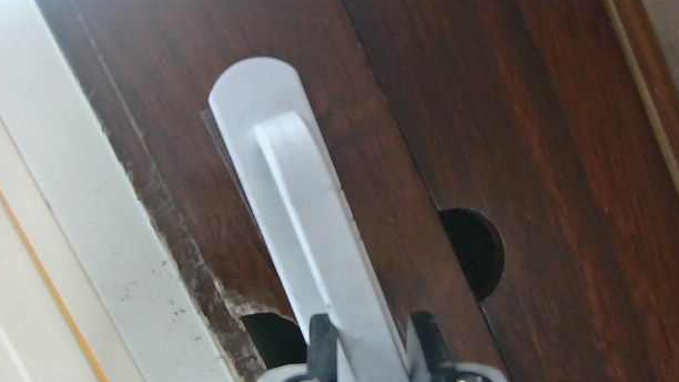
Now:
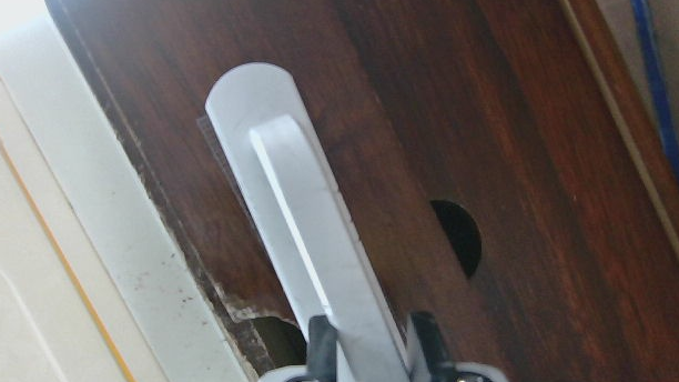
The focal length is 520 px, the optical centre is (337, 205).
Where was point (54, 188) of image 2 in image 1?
[30, 184]
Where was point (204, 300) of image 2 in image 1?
[198, 313]
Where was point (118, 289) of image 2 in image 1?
[101, 300]
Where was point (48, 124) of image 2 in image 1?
[23, 111]
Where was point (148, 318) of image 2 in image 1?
[134, 332]
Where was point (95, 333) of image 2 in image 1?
[75, 348]
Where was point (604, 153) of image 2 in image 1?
[639, 162]
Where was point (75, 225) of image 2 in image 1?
[54, 227]
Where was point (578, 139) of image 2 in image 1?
[613, 145]
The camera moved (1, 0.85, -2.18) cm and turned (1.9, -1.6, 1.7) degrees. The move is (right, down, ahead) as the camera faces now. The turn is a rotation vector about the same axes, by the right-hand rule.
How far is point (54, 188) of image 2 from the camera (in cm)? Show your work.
Same point in image 1: (30, 184)
Lens distortion: small
Corrected for the turn = (30, 184) rotated by (-1.9, 1.6, -1.7) degrees = (49, 210)
Parallax in y = 210 - 188 = 22 px
Pixels from centre = 210 - 205 = 5 px
Depth = (focal length * move down - pixels from centre * move ahead) / parallax = (520 * 0.85 - 5 * (-2.18)) / 22 = (442 - (-10.9)) / 22 = 452.9 / 22 = 20.6 cm
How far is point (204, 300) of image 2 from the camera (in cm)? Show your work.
Same point in image 1: (198, 313)
Lens distortion: small
Corrected for the turn = (198, 313) rotated by (-1.9, 1.6, -1.7) degrees = (216, 334)
Parallax in y = 334 - 300 = 34 px
Pixels from centre = 334 - 205 = 129 px
Depth = (focal length * move down - pixels from centre * move ahead) / parallax = (520 * 0.85 - 129 * (-2.18)) / 34 = (442 - (-281.22)) / 34 = 723.22 / 34 = 21.3 cm
